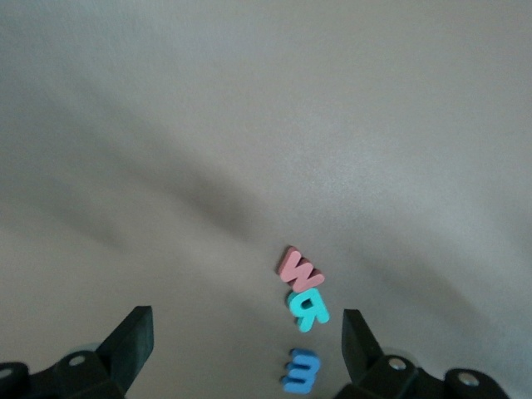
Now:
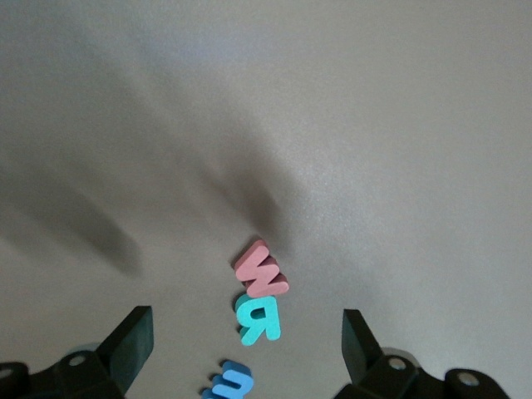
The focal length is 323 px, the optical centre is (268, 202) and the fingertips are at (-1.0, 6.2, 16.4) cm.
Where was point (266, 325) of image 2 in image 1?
[316, 312]
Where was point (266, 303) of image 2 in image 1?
[310, 294]
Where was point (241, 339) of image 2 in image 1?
[299, 328]
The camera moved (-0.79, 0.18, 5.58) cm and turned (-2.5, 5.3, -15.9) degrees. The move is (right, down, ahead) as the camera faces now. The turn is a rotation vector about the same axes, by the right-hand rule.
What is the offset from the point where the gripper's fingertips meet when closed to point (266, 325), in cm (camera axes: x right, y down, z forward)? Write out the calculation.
Same point in image 1: (316, 312)
Lens distortion: small
Without the rotation = (316, 312) rotated by (2.5, -5.3, 15.9) degrees = (256, 301)
Parallax in y = 301 - 325 = -24 px
Pixels from centre = 301 - 202 = 99 px
Depth = (focal length × move down - pixels from centre × move ahead) / parallax = (323 × 0.18 - 99 × 5.58) / (-24) = (58.14 - 552.42) / (-24) = -494.28 / (-24) = 20.6 cm
Right of the camera = (x - centre x) × depth / focal length = (266 - 268) × 20.6 / 323 = -0.1 cm
Down from the camera = (y - centre y) × depth / focal length = (325 - 202) × 20.6 / 323 = 7.8 cm
From the fingertips = (right, down, depth) - fingertips = (-0.1, 7.8, 20.6) - (-1.0, 6.2, 16.4) = (0.9, 1.6, 4.2) cm
Is that point where the fingertips would close? no
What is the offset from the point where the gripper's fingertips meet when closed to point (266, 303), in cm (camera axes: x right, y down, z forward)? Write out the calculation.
Same point in image 1: (310, 294)
Lens distortion: small
Without the rotation = (310, 294) rotated by (2.5, -5.3, 15.9) degrees = (256, 283)
Parallax in y = 283 - 303 = -20 px
Pixels from centre = 283 - 202 = 81 px
Depth = (focal length × move down - pixels from centre × move ahead) / parallax = (323 × 0.18 - 81 × 5.58) / (-20) = (58.14 - 451.98) / (-20) = -393.84 / (-20) = 19.7 cm
Right of the camera = (x - centre x) × depth / focal length = (266 - 268) × 19.7 / 323 = -0.1 cm
Down from the camera = (y - centre y) × depth / focal length = (303 - 202) × 19.7 / 323 = 6.2 cm
From the fingertips = (right, down, depth) - fingertips = (-0.1, 6.2, 19.7) - (-1.0, 6.2, 16.4) = (0.9, 0.0, 3.3) cm
Is that point where the fingertips would close? no
